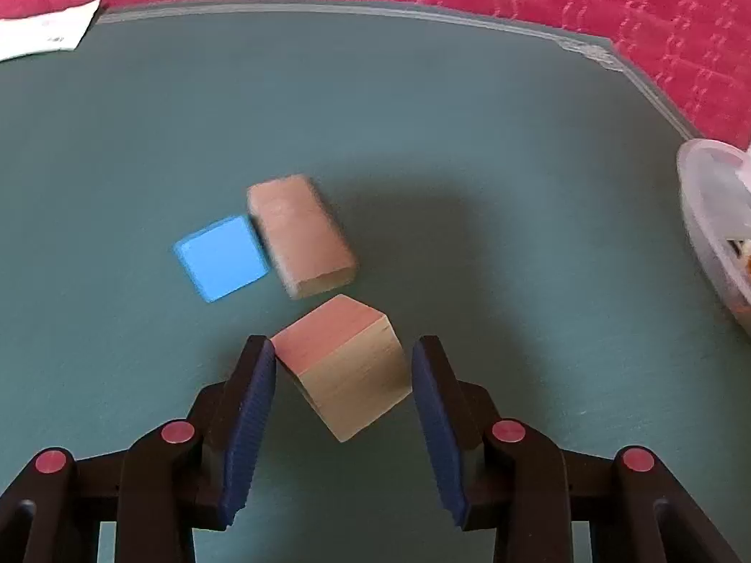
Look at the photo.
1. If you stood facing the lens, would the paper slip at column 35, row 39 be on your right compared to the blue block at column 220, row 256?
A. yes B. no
A
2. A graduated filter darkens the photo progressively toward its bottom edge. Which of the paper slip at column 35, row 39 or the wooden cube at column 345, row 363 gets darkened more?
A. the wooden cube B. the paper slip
A
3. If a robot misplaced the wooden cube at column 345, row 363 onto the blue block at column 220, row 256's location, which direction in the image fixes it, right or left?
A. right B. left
A
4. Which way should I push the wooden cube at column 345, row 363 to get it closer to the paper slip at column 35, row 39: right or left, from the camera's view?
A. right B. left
B
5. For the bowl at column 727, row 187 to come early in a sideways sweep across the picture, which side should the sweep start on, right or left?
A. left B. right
B
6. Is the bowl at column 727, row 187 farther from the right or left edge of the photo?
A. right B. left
B
